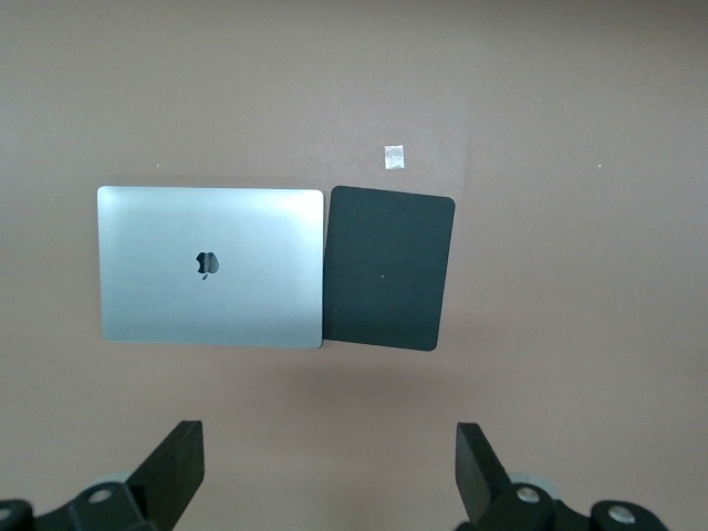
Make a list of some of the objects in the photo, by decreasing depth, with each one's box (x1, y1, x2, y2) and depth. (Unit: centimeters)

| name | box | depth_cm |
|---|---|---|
| silver laptop | [97, 186, 324, 348] | 57.3 |
| black mouse pad | [323, 186, 455, 351] | 56.7 |
| small white sticker | [385, 145, 405, 169] | 55.2 |

